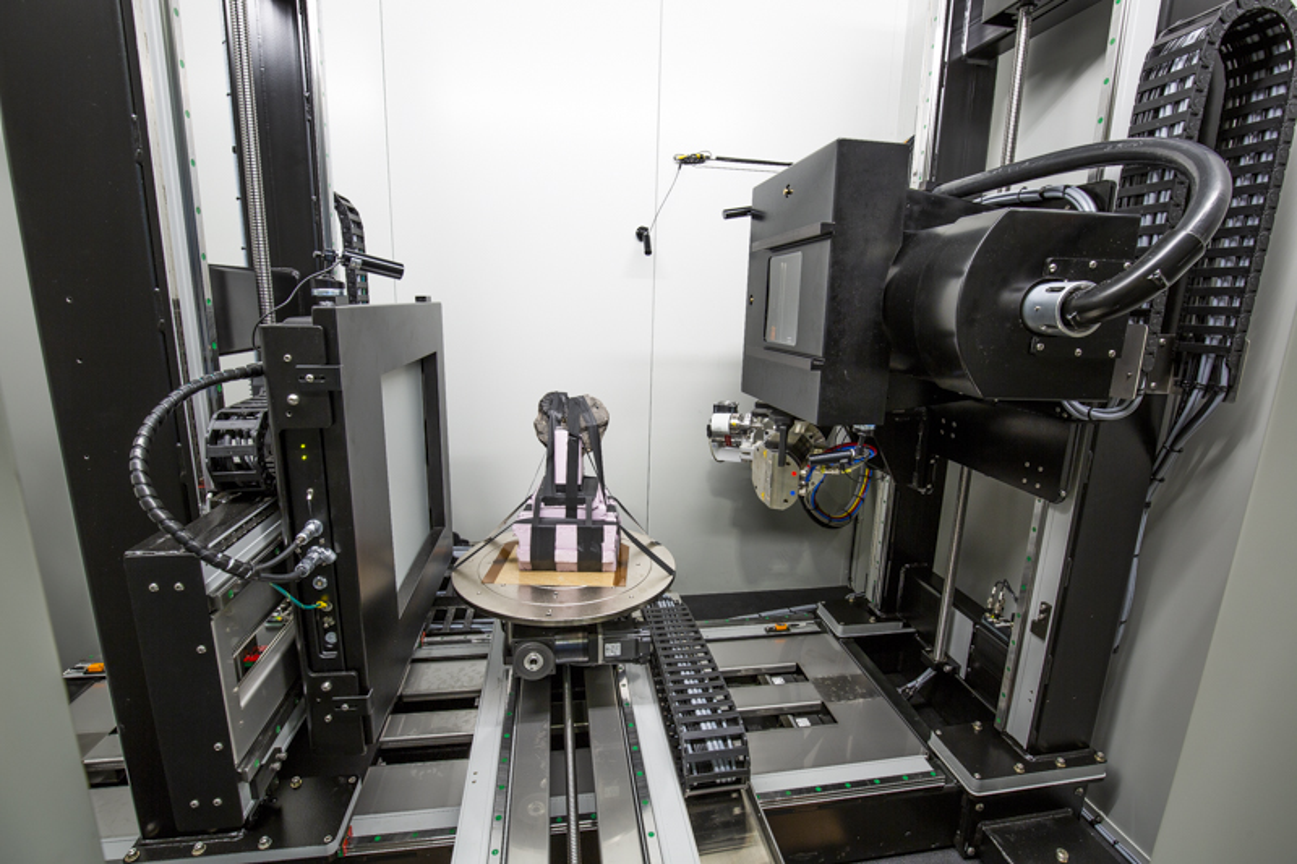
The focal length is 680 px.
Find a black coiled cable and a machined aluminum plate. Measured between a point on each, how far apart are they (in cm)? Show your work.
Black coiled cable: at (146, 480), depth ≈ 122.9 cm
Machined aluminum plate: at (561, 595), depth ≈ 187.6 cm
Offset in the image plane ≈ 75.8 cm
Depth offset = 187.6 - 122.9 = 64.7 cm
Total distance = √(offset in the image plane² + depth offset²) = √(75.8² + 64.7²) = 99.7 cm
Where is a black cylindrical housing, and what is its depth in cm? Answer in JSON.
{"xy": [988, 300], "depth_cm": 136.7}
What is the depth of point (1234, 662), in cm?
66.9
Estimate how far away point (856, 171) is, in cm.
165.5
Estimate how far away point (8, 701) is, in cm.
60.4
